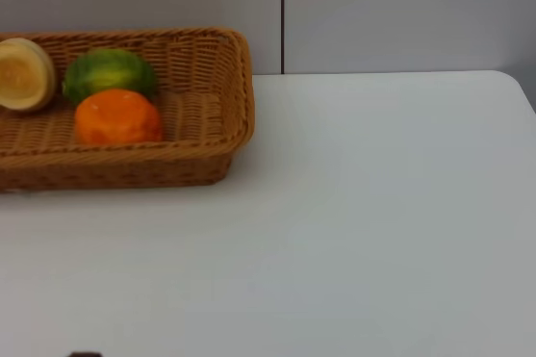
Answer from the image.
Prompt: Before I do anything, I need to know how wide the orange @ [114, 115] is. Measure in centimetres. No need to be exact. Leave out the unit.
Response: 7

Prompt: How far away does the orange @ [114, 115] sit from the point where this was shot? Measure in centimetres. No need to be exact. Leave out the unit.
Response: 50

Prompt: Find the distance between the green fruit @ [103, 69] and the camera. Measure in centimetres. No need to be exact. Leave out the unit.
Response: 54

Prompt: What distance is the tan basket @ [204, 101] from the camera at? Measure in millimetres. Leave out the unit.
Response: 617

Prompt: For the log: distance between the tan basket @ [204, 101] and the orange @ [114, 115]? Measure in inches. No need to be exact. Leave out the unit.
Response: 5

